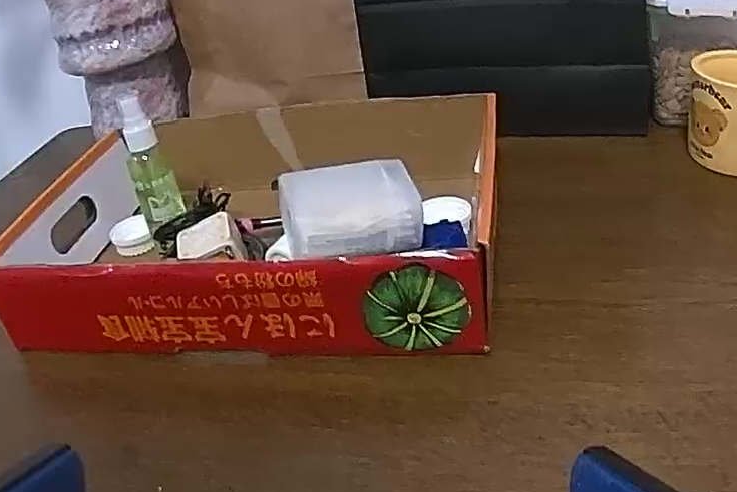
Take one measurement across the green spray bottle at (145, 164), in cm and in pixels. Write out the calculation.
True size ≈ 9.6 cm
Opposite edges: (121, 102), (169, 223)
Apparent size = √((169 − 121)² + (223 − 102)²) = 130 px
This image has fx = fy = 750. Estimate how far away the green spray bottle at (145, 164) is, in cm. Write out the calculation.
Distance from the camera = focal length × true size ÷ apparent size = 750 × 9.6 ÷ 130 = 55.4 cm
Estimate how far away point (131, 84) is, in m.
0.756
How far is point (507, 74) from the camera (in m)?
0.624
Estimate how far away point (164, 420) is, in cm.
41.0
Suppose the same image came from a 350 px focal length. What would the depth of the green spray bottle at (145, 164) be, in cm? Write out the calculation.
Distance from the camera = focal length × true size ÷ apparent size = 350 × 9.6 ÷ 130 = 25.8 cm
